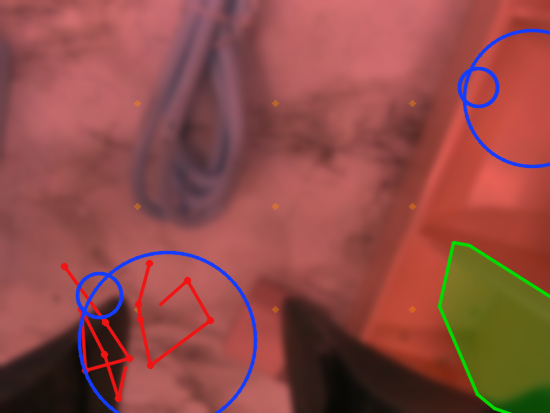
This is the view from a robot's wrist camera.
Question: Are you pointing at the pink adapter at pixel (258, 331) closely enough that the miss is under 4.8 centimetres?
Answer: No.

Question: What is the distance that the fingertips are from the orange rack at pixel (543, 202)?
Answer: 13.7 centimetres.

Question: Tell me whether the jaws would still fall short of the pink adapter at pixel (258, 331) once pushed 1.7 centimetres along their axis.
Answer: Yes.

